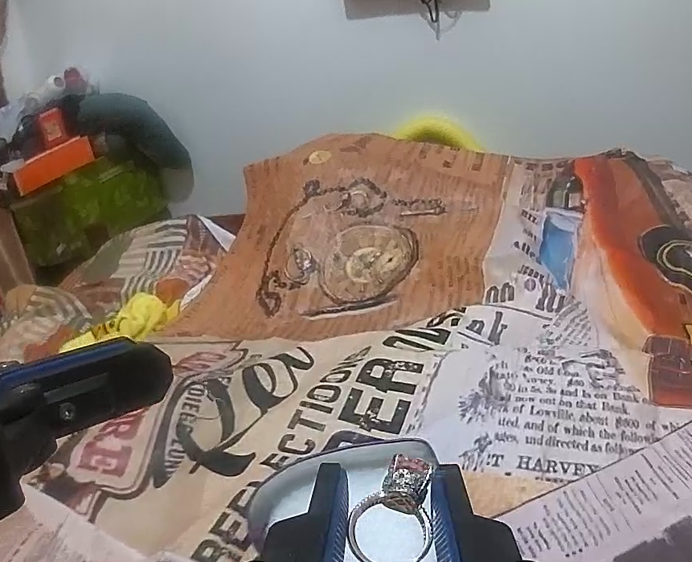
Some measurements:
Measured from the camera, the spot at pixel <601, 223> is 631 millimetres away.
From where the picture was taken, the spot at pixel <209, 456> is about 298 millimetres away.
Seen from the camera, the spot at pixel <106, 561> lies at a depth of 236 millimetres.
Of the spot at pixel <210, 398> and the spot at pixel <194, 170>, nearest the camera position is the spot at pixel <210, 398>.
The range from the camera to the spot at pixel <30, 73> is 1782 millimetres.
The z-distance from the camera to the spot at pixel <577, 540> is 198 millimetres.
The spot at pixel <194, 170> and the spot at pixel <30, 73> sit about 1025 millimetres from each other.
